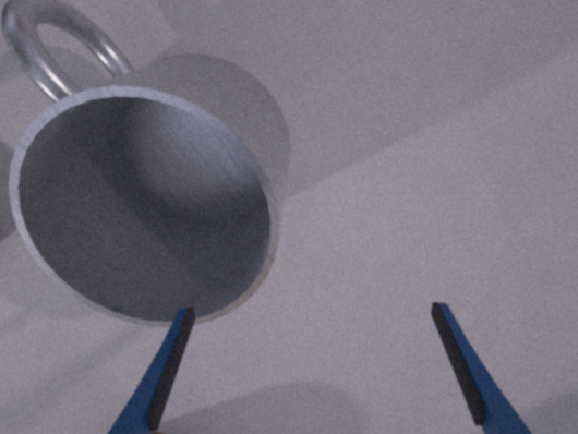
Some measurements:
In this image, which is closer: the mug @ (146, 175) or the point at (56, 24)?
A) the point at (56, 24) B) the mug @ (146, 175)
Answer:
A
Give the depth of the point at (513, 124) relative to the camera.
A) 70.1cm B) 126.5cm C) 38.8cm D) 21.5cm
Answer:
D
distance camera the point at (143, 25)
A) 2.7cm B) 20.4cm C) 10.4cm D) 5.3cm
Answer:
B
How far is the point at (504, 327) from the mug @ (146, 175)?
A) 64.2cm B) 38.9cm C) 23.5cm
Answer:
C
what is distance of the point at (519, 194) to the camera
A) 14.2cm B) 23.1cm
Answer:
B
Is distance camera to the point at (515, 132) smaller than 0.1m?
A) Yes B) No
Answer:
B
